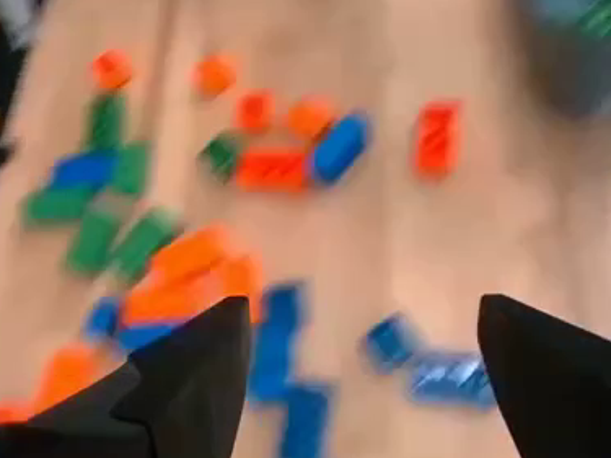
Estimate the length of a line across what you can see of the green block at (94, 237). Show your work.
Real span: about 6.0 cm
Edges: (83, 273), (103, 211)
Span in the image = sqrt((103 - 83)^2 + (273 - 211)^2) = 65 px
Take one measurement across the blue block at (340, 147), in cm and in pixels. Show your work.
Real span: about 7.0 cm
Edges: (316, 177), (365, 118)
Span in the image = sqrt((365 - 316)^2 + (177 - 118)^2) = 77 px
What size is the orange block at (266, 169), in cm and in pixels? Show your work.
Real span: about 6.4 cm
Edges: (237, 169), (305, 171)
Span in the image = sqrt((305 - 237)^2 + (171 - 169)^2) = 68 px
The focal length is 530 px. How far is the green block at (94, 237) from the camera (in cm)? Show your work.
Distance = focal length * real span / span in the image = 530 * 6.0 / 65 = 48.9 cm
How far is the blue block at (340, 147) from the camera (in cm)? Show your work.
Distance = focal length * real span / span in the image = 530 * 7.0 / 77 = 48.2 cm
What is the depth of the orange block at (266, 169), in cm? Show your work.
Distance = focal length * real span / span in the image = 530 * 6.4 / 68 = 49.9 cm
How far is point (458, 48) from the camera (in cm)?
52.8
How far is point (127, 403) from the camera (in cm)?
6.3
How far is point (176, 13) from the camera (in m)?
0.61
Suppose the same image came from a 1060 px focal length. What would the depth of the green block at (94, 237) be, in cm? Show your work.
Distance = focal length * real span / span in the image = 1060 * 6.0 / 65 = 97.8 cm
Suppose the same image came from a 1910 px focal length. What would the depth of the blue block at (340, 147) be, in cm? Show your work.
Distance = focal length * real span / span in the image = 1910 * 7.0 / 77 = 173.6 cm
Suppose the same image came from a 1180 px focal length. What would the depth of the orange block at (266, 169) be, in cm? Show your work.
Distance = focal length * real span / span in the image = 1180 * 6.4 / 68 = 111.1 cm
